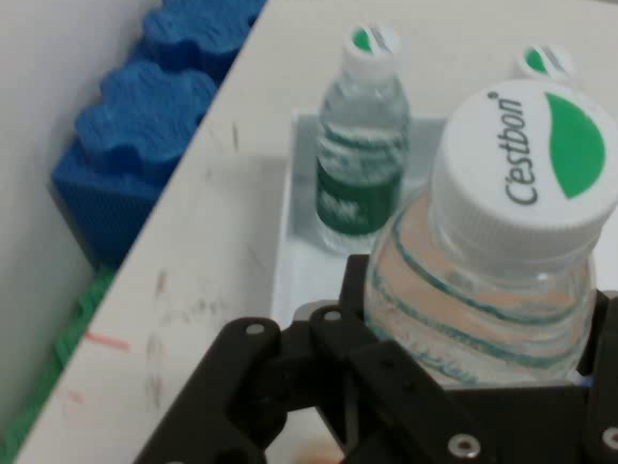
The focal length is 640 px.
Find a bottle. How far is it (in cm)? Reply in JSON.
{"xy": [361, 148], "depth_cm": 38.1}
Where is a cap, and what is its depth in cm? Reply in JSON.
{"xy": [530, 172], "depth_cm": 12.0}
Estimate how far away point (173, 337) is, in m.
0.44
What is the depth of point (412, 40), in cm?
64.2
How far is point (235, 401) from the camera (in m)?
0.12
